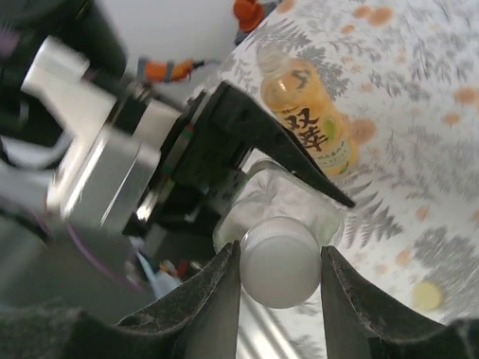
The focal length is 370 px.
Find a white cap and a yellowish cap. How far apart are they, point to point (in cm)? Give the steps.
White cap: at (280, 261), depth ≈ 14.0 cm
Yellowish cap: at (427, 295), depth ≈ 40.0 cm
Difference in the image plane ≈ 17.2 cm
Depth difference = 40.0 − 14.0 = 26.0 cm
Straight-line distance = √(difference in the image plane² + depth difference²) = √(17.2² + 26.0²) = 31.2 cm
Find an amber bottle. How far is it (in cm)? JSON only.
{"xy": [304, 119], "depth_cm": 39.6}
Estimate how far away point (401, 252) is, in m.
0.432
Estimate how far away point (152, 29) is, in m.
0.702
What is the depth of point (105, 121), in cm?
14.4
